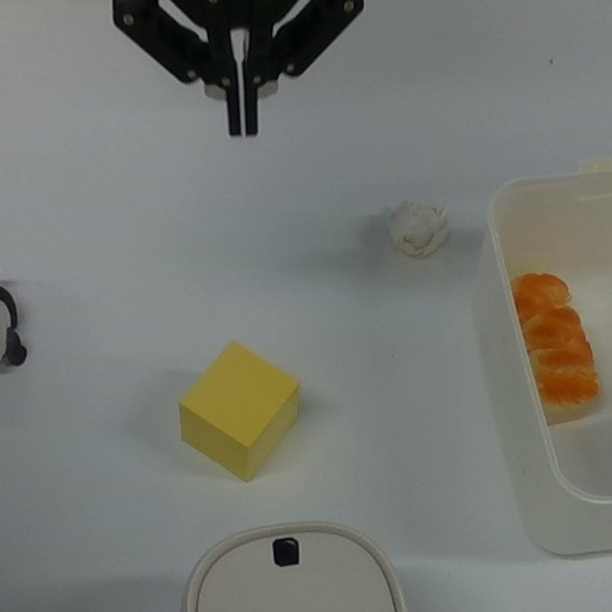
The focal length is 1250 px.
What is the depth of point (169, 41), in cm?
64.3
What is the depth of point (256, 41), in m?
0.639
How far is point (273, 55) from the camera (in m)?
0.662
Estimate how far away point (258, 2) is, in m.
0.615
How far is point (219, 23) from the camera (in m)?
0.628
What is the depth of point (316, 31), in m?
0.642
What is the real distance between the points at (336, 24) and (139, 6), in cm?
10.0
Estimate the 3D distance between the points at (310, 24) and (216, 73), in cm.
5.6
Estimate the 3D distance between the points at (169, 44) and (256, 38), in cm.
4.5
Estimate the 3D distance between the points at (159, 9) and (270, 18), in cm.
5.7
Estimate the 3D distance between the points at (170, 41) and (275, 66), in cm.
6.0
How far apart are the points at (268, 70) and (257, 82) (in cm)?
0.9
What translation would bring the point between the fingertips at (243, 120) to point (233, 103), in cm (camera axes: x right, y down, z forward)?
-0.5, -0.2, -2.7
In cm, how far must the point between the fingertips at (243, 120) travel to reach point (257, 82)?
4.2
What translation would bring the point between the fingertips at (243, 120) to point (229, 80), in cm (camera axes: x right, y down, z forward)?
-0.6, -0.9, -4.3
